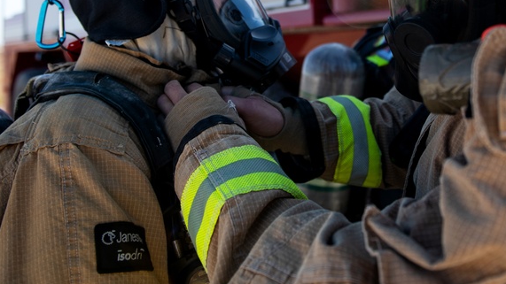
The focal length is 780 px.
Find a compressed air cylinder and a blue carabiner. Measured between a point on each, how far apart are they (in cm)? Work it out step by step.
Compressed air cylinder: at (330, 82), depth ~ 175.9 cm
Blue carabiner: at (43, 16), depth ~ 129.7 cm
Gap in the image plane ~ 49.0 cm
Depth gap = 175.9 - 129.7 = 46.2 cm
Straight-line distance = sqrt(gap in the image plane**2 + depth gap**2) = sqrt(49.0**2 + 46.2**2) = 67.3 cm
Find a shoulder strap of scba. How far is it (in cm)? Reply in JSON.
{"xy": [120, 105], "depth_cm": 102.8}
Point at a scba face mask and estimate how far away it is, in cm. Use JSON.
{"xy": [421, 9], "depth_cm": 93.9}
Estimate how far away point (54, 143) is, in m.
0.955
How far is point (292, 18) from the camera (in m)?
2.490
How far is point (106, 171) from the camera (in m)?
0.966
